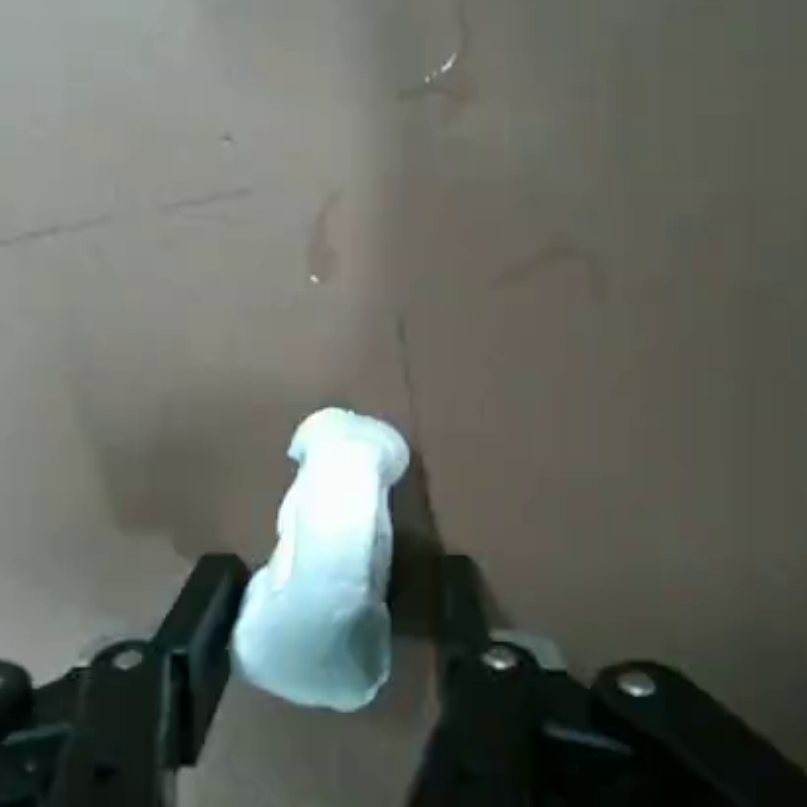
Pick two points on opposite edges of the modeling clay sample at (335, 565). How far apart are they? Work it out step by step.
Actual size: about 5.3 cm
Opposite edges: (297, 705), (376, 417)
Apparent size = sqrt((376 - 297)^2 + (705 - 417)^2) = 299 px
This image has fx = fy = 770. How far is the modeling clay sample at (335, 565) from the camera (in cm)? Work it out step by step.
Distance from the camera = focal length * actual size / apparent size = 770 * 5.3 / 299 = 13.6 cm
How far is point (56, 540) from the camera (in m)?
0.15
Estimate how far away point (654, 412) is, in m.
0.15
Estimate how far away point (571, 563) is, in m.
0.15
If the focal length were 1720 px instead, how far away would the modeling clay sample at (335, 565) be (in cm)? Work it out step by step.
Distance from the camera = focal length * actual size / apparent size = 1720 * 5.3 / 299 = 30.5 cm
